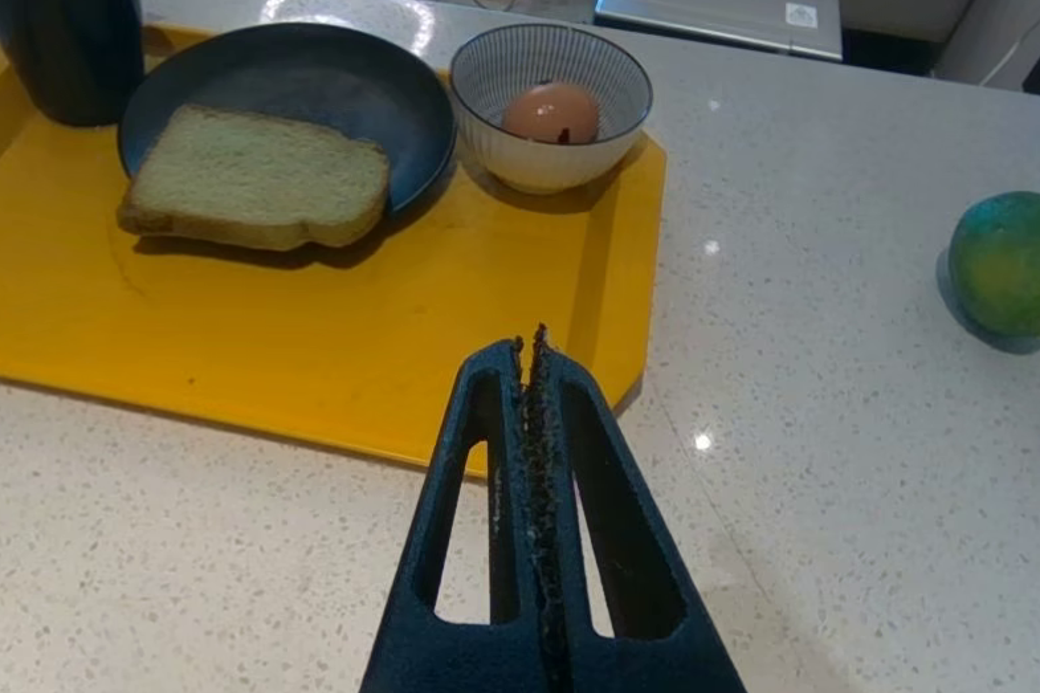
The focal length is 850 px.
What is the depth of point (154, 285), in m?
0.459
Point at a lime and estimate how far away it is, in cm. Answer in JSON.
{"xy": [1022, 245], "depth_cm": 42.6}
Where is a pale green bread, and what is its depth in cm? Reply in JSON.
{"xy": [256, 179], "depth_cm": 46.4}
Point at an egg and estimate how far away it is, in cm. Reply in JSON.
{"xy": [550, 113], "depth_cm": 49.1}
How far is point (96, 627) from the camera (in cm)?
35.3
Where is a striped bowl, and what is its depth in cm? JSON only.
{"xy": [526, 53], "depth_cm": 51.0}
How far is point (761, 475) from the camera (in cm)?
40.7
